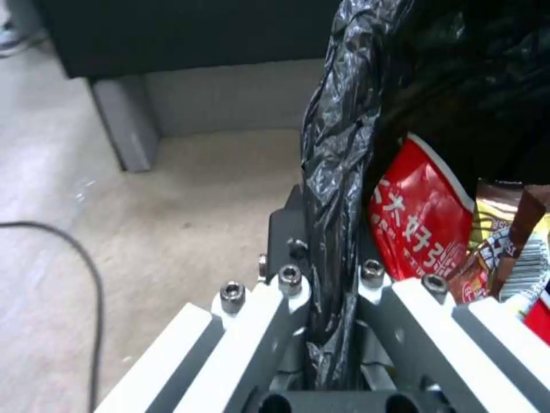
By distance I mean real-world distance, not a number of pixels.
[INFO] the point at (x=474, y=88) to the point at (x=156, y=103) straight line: 689 mm.
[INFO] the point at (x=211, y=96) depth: 693 mm.
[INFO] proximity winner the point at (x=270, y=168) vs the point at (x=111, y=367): The point at (x=111, y=367).
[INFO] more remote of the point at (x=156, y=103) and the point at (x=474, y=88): The point at (x=156, y=103).
